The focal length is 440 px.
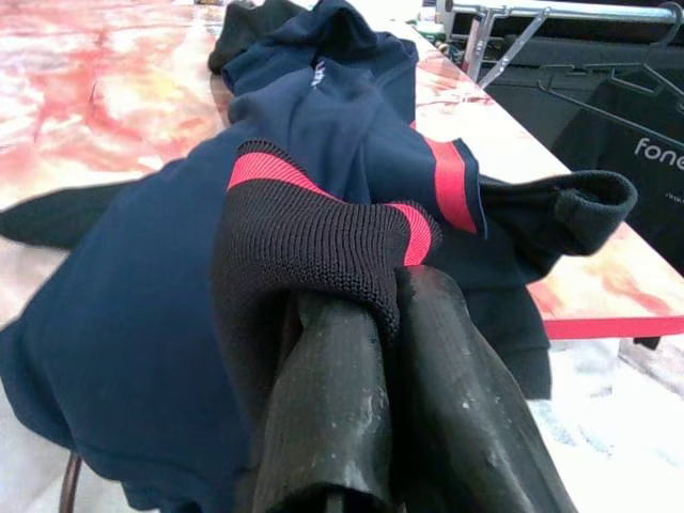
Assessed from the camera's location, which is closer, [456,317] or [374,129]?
[456,317]

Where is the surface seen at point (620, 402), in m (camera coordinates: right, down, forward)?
(0.681, 0.353, 1.068)

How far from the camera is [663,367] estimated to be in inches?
46.49

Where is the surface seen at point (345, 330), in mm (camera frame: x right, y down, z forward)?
(0, 10, 60)

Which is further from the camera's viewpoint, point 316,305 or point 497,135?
point 497,135

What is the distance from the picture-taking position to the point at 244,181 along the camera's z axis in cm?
9.3

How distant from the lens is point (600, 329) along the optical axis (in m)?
0.23

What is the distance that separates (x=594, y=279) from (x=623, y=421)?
100.2 centimetres

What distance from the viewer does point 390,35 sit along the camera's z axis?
1.288 ft

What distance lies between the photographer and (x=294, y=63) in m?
0.36

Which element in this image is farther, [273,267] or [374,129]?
[374,129]

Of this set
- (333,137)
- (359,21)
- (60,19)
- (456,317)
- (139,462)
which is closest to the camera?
(456,317)

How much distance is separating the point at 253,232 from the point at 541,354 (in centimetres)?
16.6

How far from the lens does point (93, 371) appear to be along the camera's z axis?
161mm

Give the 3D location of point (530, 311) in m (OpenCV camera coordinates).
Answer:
(0.086, 0.024, 0.202)

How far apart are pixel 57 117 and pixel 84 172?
0.332ft

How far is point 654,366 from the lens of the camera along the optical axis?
1180 millimetres

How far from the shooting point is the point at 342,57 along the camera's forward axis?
1.221 ft

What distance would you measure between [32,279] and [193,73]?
1.054 ft

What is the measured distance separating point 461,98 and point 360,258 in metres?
0.48

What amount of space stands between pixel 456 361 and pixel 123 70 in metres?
0.51

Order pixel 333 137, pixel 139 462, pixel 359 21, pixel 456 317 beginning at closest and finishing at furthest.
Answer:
pixel 456 317, pixel 139 462, pixel 333 137, pixel 359 21

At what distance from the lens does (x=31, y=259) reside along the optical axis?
0.738 feet
